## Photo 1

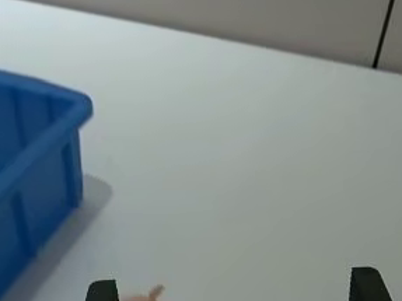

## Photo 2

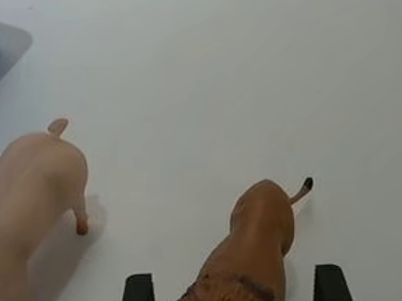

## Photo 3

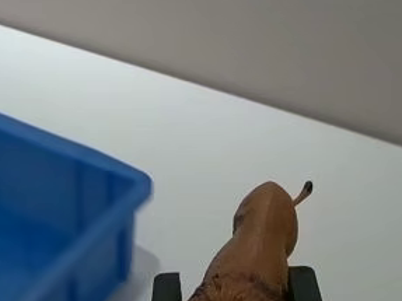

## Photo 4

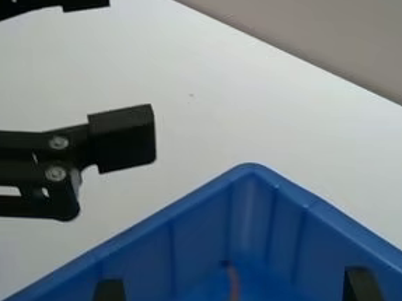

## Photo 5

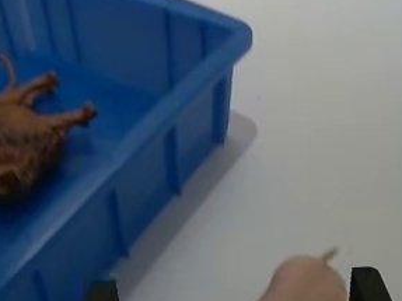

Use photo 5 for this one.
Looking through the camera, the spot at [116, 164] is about 22.3 cm away.
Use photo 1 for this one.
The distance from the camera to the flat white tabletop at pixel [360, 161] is 40.5 cm.
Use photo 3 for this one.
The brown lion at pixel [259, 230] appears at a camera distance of 17.7 cm.
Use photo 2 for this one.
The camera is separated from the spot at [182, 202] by 24.6 cm.
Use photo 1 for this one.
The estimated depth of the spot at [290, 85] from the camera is 48.2 cm.
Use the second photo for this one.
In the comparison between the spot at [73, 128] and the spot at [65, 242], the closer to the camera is the spot at [65, 242].
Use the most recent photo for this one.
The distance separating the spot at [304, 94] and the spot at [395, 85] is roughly 6.4 cm.
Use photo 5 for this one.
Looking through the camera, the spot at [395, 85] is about 37.2 cm away.
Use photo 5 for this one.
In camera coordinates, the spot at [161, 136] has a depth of 24.5 cm.
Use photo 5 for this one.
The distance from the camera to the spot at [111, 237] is 25.1 cm.
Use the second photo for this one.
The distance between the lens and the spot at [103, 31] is 33.2 cm.
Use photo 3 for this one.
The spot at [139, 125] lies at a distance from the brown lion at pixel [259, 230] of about 34.2 cm.
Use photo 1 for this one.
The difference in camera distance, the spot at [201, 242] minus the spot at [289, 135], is -9.2 cm.
